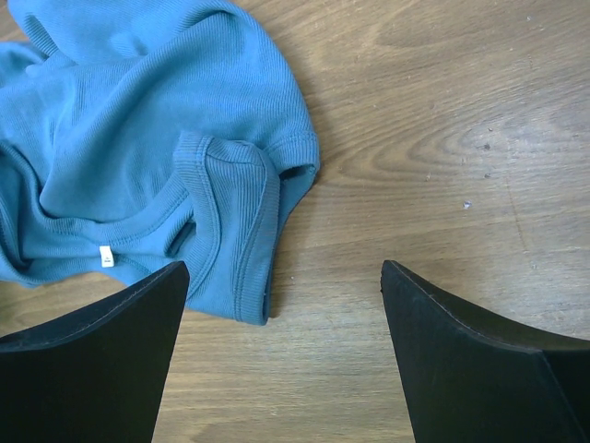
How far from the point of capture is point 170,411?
27.3 cm

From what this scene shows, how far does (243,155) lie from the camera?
0.192 meters

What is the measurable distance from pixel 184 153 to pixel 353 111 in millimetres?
99

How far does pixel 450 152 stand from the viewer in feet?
0.631

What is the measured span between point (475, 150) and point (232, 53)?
15.4 cm

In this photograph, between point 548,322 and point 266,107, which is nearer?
point 548,322

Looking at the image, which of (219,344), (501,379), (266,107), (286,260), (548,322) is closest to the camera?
(501,379)

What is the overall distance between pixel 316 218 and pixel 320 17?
4.81 inches

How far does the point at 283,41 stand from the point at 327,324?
18.0cm

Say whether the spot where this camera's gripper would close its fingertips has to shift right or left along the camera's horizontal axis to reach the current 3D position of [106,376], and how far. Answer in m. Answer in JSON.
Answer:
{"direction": "left", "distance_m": 0.041}

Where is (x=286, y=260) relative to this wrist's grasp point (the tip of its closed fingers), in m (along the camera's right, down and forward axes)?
(-0.001, 0.004, 0.083)

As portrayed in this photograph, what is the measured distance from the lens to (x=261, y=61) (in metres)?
0.216

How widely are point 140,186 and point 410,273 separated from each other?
0.693 ft

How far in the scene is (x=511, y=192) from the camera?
18.1cm

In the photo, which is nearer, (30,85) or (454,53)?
(454,53)

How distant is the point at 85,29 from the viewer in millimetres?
260

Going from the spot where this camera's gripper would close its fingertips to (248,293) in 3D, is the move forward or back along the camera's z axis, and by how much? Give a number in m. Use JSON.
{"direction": "forward", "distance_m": 0.067}

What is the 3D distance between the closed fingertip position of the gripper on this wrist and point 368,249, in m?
0.078

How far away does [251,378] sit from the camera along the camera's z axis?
24.4 centimetres

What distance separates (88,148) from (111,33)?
93 millimetres

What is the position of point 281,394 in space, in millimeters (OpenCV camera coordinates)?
(-10, 112, 235)

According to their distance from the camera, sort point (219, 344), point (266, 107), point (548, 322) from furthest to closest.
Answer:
point (219, 344) → point (266, 107) → point (548, 322)

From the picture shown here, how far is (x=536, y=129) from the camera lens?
176 millimetres

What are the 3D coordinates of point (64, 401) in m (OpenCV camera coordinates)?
(-0.047, 0.036, 0.072)

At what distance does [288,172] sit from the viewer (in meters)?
0.220

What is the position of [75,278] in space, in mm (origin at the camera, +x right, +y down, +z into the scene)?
(-193, 48, 311)

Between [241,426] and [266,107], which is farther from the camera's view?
[241,426]
